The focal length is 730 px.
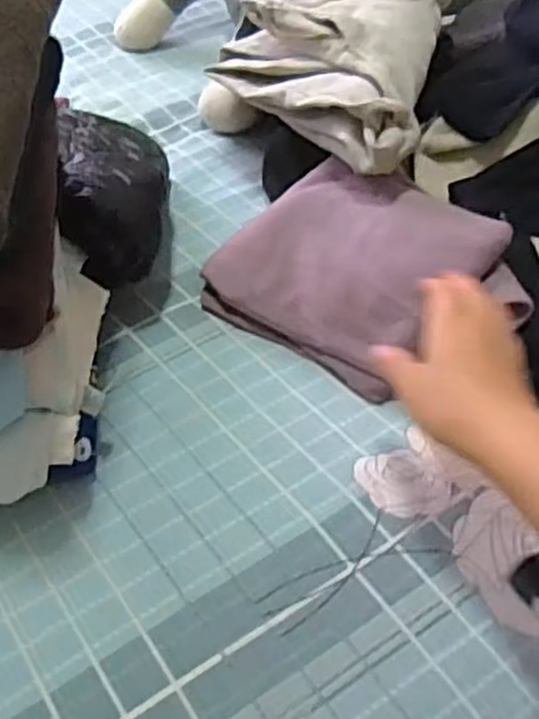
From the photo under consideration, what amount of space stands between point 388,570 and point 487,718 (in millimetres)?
98

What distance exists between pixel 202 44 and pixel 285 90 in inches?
15.83

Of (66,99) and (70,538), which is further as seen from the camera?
(66,99)

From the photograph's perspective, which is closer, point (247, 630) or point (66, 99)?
point (247, 630)

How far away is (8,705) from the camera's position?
1.458 ft

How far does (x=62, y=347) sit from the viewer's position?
52.7 cm

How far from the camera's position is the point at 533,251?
660 millimetres

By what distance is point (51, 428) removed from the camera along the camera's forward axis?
49.0 cm

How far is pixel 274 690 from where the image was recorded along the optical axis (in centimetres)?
47.3

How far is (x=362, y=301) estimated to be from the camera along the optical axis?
2.083ft

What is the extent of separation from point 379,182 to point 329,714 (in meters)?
0.449

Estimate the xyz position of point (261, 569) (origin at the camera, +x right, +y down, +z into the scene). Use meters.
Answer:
(-0.011, 0.144, 0.521)

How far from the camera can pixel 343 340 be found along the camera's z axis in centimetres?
64.5

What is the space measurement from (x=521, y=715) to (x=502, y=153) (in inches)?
18.37

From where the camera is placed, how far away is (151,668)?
0.470m

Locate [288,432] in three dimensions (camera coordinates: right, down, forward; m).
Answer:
(0.009, 0.057, 0.604)

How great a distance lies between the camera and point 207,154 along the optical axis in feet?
2.844

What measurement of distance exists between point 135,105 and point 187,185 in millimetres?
196

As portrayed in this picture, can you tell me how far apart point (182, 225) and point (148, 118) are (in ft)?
0.750

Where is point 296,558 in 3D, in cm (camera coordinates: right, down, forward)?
(1.3, 13.7, 53.1)

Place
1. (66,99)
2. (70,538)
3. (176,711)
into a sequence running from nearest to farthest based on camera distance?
(176,711)
(70,538)
(66,99)

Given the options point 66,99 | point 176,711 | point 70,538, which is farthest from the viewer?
point 66,99
